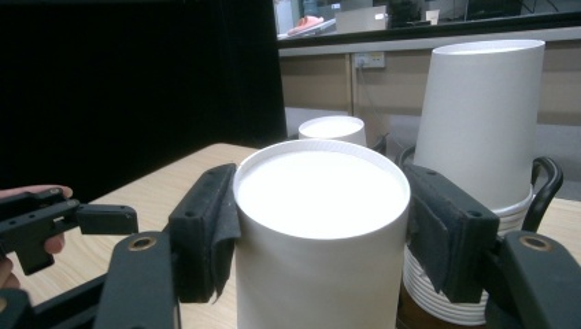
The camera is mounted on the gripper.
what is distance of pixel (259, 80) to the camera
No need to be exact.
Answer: About 1.5 metres.
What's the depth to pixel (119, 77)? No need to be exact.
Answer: Maybe 1.3 metres.
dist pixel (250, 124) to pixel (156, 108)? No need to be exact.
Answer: Looks like 0.5 metres.
